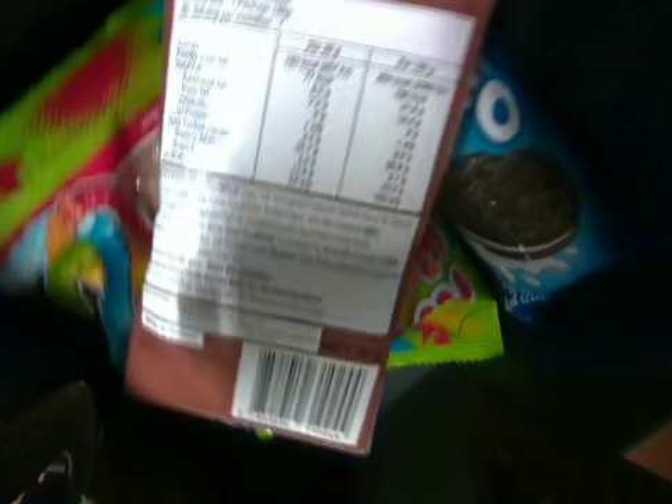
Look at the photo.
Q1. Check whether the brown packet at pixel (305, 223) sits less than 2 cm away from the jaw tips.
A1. no

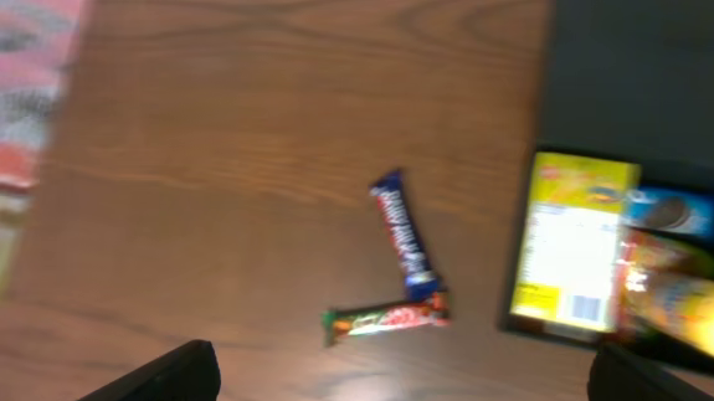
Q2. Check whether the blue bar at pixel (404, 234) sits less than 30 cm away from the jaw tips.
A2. no

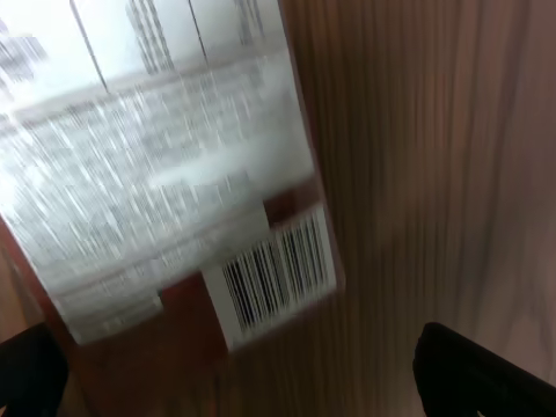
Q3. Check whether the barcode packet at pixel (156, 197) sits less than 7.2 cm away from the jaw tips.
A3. yes

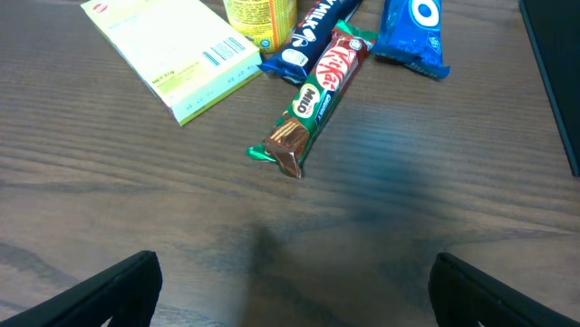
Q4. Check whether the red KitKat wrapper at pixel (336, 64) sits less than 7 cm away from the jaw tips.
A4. no

